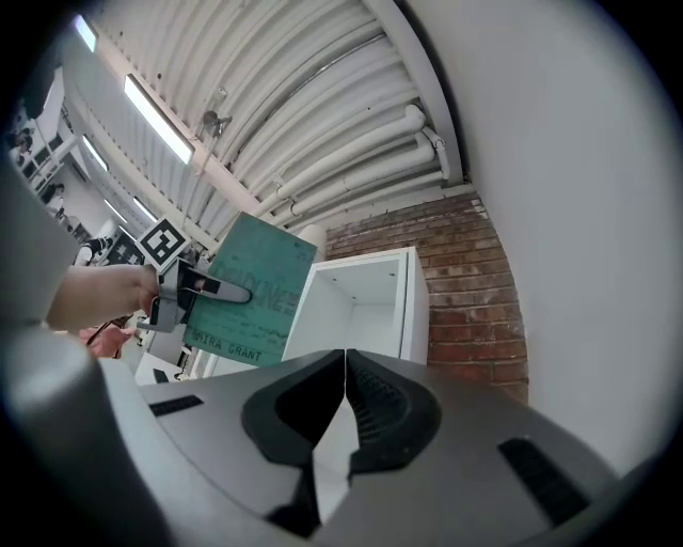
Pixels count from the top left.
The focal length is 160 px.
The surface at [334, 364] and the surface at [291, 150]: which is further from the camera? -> the surface at [291, 150]
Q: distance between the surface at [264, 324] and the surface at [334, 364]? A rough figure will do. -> 22 cm
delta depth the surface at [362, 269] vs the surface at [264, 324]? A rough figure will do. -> 15 cm
